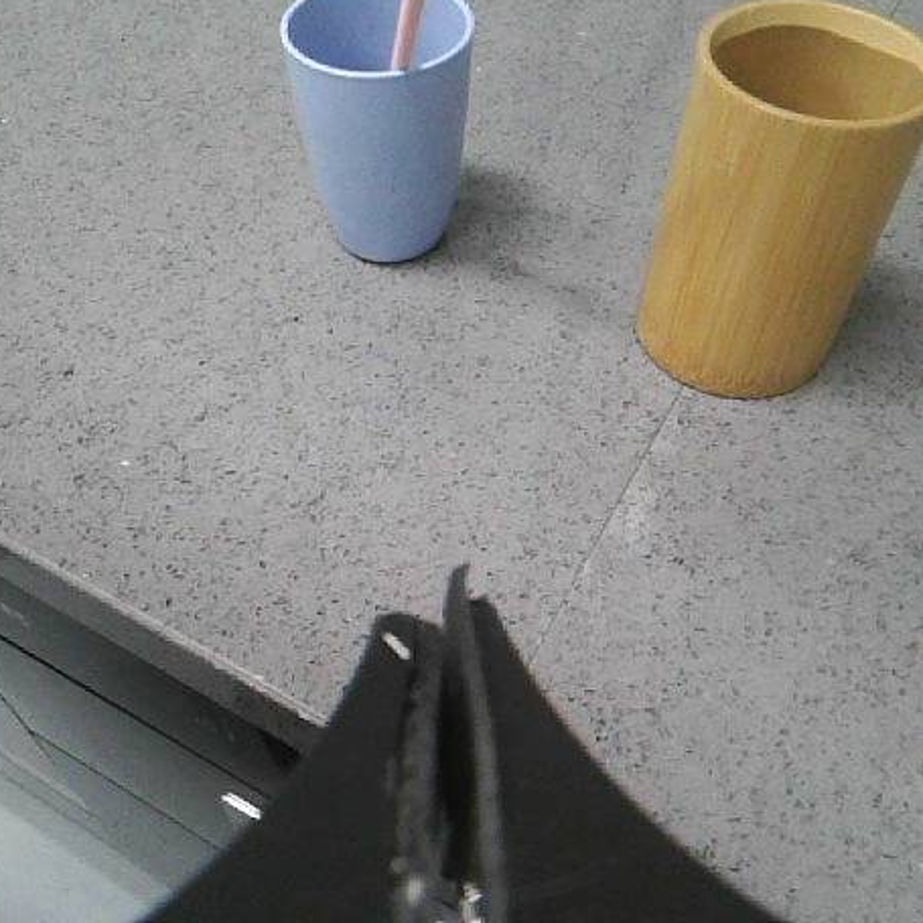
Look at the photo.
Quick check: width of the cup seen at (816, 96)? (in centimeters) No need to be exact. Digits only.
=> 8
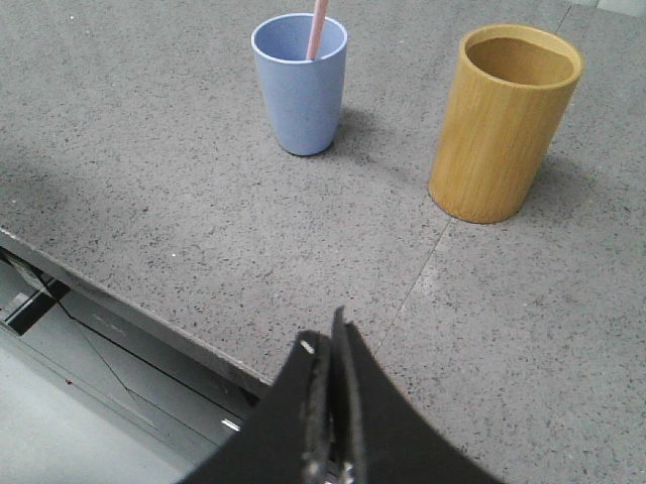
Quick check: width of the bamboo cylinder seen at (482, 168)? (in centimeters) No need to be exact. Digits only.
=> 8
